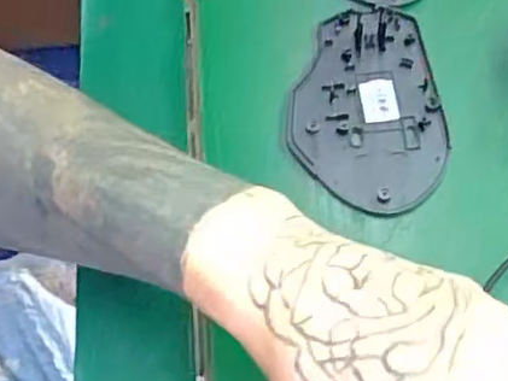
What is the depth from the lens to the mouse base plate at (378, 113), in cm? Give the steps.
Opposite edges: (375, 7), (375, 216)
Actual size parallel to the image plane ≈ 10.1 cm
Size in pixels = 216 - 7 = 209 px
Focal length ≈ 730 px
Distance = focal length · actual size / size in pixels = 730 · 10.1 / 209 = 35.3 cm
